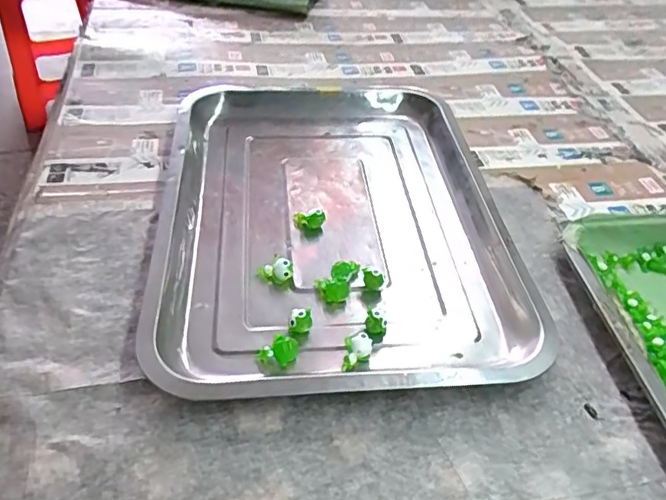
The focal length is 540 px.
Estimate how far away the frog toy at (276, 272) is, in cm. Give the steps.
Endpoints: (256, 272), (293, 272)
Actual span ≈ 2.6 cm
Apparent span = 293 − 256 = 37 px
Depth = focal length × actual span ÷ apparent span = 540 × 2.6 ÷ 37 = 37.9 cm
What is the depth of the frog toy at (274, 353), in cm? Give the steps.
Endpoints: (256, 354), (297, 354)
Actual span ≈ 2.6 cm
Apparent span = 297 − 256 = 41 px
Depth = focal length × actual span ÷ apparent span = 540 × 2.6 ÷ 41 = 34.2 cm
